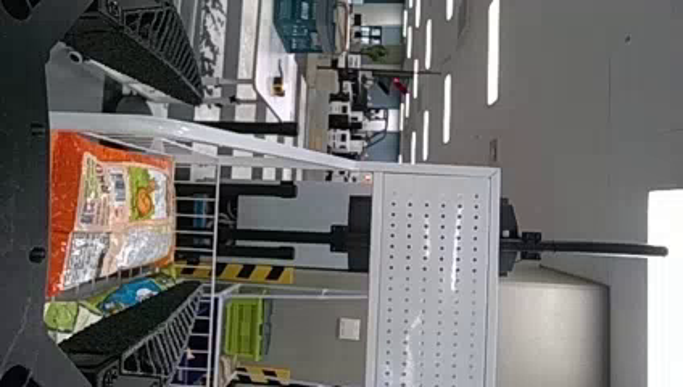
The camera sees the point at (252, 323) at a depth of 1.85 metres.
distance from the point at (546, 144) to the point at (331, 216) is roughly 1.99 metres
Between the point at (261, 113) and the point at (331, 216), the one lying at greater depth is the point at (261, 113).
